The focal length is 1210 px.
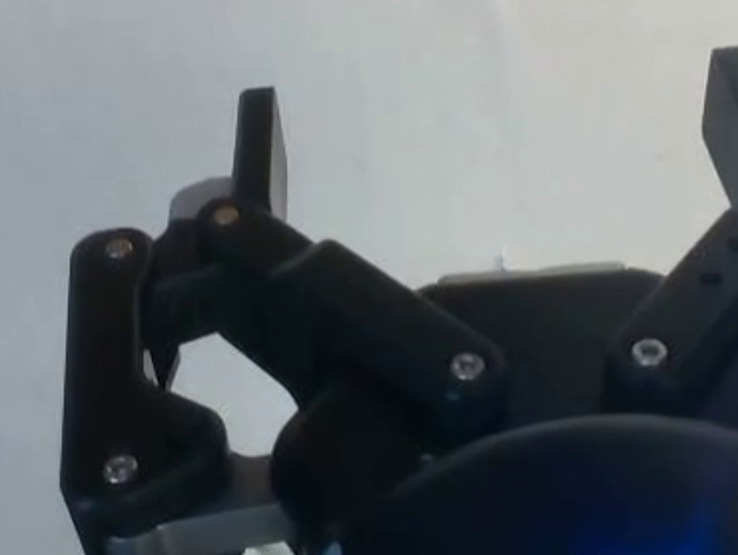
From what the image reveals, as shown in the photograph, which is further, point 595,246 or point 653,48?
point 595,246

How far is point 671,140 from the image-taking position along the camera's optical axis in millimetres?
605

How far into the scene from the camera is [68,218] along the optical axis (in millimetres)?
620

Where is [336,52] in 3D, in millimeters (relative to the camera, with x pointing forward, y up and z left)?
(554, 103, 15)

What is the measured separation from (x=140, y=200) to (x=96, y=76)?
7.8 cm

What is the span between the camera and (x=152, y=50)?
1.797ft

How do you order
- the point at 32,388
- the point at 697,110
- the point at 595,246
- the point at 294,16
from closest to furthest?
the point at 294,16 → the point at 697,110 → the point at 595,246 → the point at 32,388

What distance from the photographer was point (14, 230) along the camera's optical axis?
2.045 ft

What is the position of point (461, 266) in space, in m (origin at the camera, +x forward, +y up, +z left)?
(0.661, 0.006, -0.051)

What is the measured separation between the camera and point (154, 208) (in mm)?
619

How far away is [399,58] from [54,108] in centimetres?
16.4

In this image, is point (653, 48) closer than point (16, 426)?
Yes

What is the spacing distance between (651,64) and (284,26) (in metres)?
0.173

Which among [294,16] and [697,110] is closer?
[294,16]

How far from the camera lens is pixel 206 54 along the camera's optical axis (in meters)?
0.551

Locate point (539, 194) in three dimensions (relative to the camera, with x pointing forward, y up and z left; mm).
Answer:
(626, 43, -88)

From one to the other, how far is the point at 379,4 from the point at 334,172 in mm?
101

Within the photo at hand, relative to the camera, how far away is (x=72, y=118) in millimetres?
573

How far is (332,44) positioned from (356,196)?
0.095 m

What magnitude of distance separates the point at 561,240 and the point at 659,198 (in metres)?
0.055

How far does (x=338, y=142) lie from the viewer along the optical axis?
1.944 ft

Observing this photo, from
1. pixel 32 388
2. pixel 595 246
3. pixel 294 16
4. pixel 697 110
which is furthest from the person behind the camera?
pixel 32 388

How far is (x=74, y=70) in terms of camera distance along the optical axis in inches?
21.79
